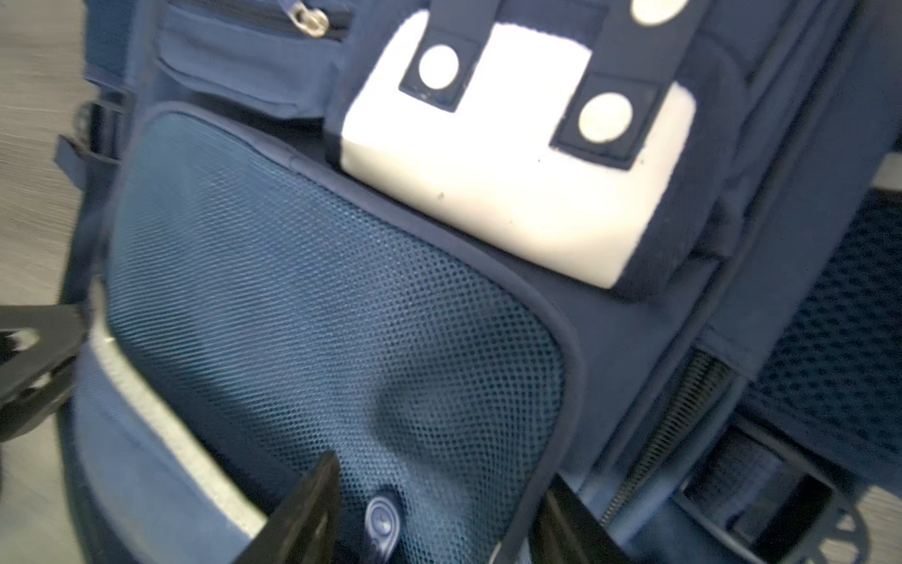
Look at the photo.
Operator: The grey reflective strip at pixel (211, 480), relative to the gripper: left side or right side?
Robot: Should be left.
